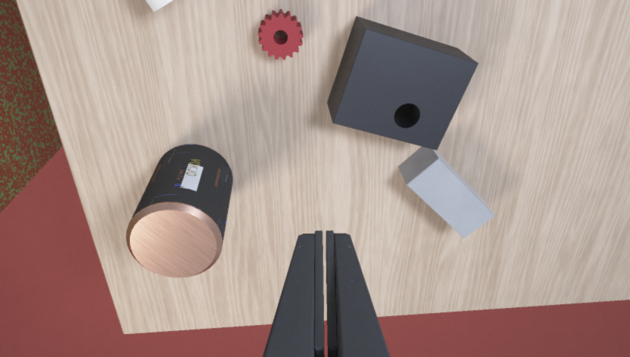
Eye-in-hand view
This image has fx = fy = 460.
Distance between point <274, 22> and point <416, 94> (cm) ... 12.8
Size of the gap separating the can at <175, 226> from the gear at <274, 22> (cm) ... 10.8
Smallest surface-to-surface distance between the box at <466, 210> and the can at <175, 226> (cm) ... 16.5
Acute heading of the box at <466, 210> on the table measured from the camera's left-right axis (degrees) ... 45
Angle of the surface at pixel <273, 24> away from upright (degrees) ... 90
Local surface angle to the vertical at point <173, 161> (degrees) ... 0
